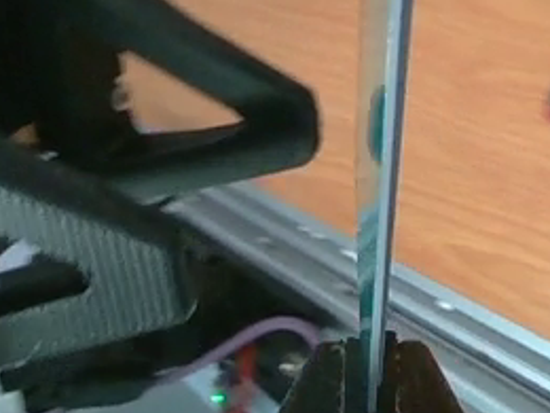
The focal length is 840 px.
range offset point x=248, y=98 behind point x=15, y=337 = 2.9 centimetres
range offset point x=493, y=54 behind point x=1, y=202 = 23.3 centimetres
range offset point x=455, y=126 behind point x=100, y=314 = 25.1 centimetres
range to point x=56, y=155 = 20.5 centimetres
point x=248, y=98 to point x=56, y=155 straight line = 5.9 centimetres
